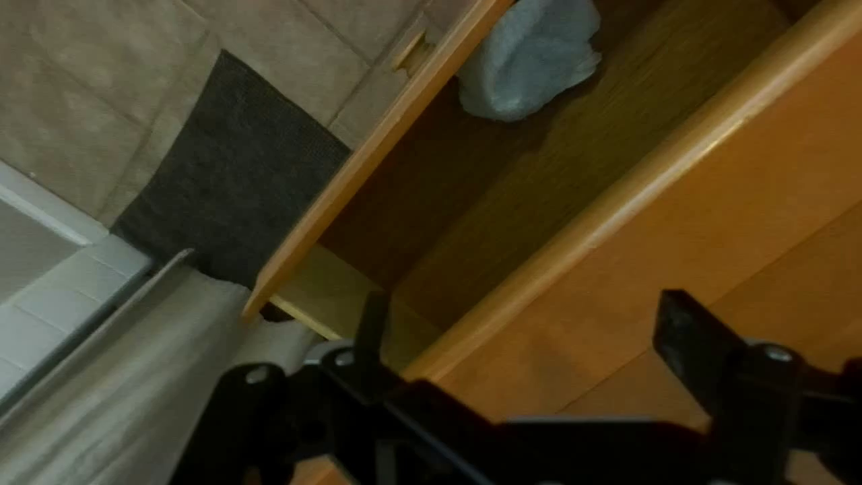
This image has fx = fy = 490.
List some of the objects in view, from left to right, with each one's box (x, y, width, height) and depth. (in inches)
- white shower curtain: [0, 263, 316, 222], 35.6 in
- dark gray bath mat: [112, 51, 238, 237], 46.7 in
- wooden drawer: [246, 0, 616, 419], 12.8 in
- white plastic bag: [458, 0, 143, 121], 16.6 in

